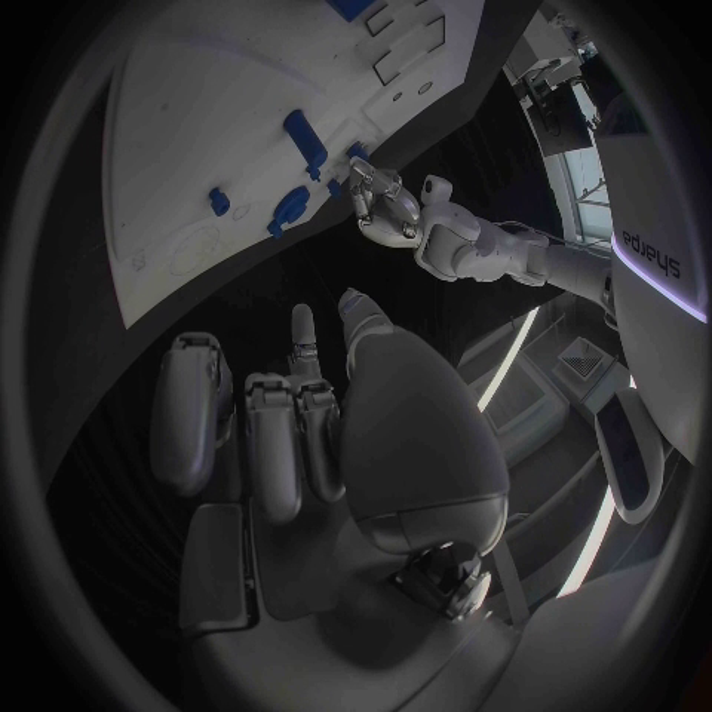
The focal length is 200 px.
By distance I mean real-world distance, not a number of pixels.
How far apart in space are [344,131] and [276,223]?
0.150 metres

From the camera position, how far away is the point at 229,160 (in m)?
0.100

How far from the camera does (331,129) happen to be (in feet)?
0.553

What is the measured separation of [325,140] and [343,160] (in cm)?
8.8

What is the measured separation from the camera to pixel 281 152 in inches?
5.47

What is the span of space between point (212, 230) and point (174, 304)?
12.9cm

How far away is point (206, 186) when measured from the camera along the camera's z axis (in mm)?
102

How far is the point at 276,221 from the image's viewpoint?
26.9cm

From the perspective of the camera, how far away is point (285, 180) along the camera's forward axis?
0.197m

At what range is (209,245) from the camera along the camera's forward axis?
0.615 feet

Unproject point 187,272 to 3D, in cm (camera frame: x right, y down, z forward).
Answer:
(-19.6, -8.0, 18.6)

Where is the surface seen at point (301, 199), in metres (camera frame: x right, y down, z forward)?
(-0.071, -0.184, 0.258)

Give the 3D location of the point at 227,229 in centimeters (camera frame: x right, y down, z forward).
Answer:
(-14.5, -11.9, 19.3)

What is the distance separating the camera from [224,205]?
116 mm

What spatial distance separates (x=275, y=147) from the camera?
12.7 cm
